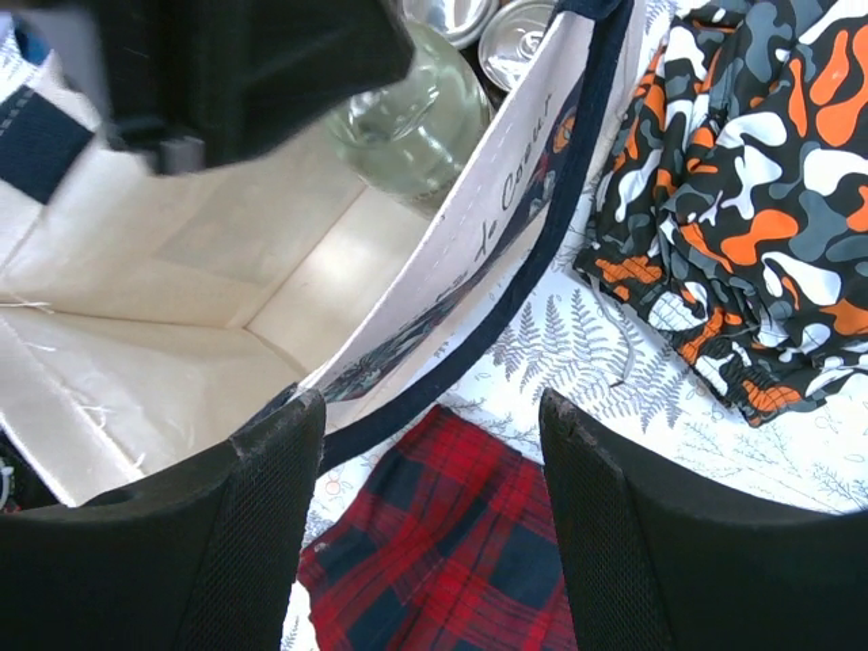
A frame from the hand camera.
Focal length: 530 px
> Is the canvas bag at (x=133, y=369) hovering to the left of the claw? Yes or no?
Yes.
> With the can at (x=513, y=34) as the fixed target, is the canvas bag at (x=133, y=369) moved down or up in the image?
Up.
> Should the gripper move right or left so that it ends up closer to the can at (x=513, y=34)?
Right.
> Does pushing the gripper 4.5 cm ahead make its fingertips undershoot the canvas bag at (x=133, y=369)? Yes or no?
Yes.
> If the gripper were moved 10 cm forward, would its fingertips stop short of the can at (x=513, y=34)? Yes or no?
Yes.
